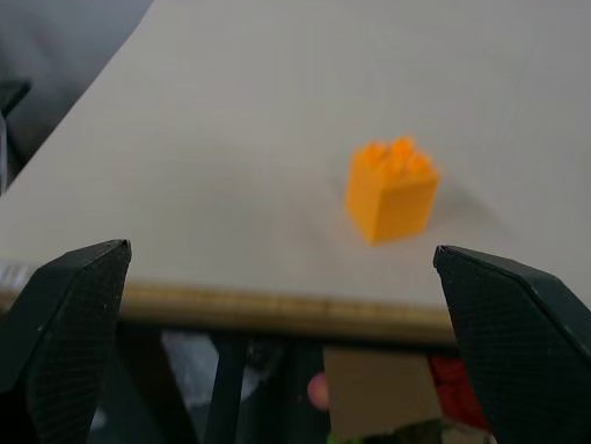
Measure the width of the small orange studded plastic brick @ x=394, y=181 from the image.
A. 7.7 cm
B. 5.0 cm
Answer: B
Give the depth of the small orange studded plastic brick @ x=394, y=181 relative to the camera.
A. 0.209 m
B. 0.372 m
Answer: A
